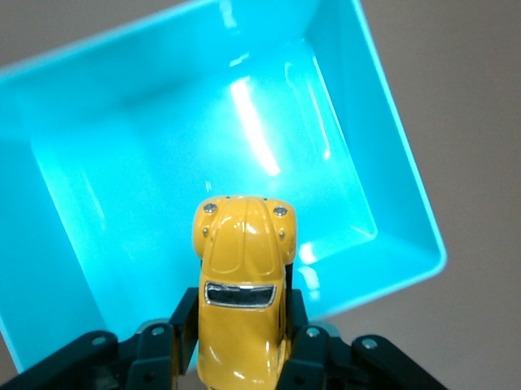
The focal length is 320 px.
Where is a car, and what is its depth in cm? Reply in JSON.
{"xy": [245, 235], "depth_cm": 13.5}
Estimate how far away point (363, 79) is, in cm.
24.6
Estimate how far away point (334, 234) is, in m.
0.331
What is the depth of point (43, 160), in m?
0.318
